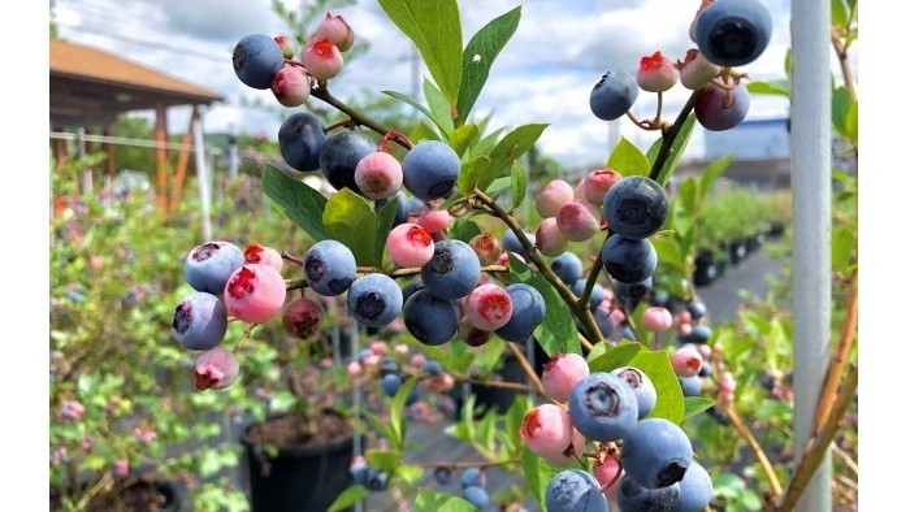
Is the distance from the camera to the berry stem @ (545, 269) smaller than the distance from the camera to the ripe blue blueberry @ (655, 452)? no
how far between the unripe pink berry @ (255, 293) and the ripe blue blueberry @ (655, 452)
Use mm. Somewhere around 91 mm.
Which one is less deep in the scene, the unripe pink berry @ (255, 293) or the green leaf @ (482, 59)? The unripe pink berry, it seems.
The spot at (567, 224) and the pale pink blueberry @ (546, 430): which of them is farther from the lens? The spot at (567, 224) sits farther back.
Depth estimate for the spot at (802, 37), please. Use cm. Roughly 27.9 cm.
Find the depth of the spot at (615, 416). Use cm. Somewhere near 20.1 cm.
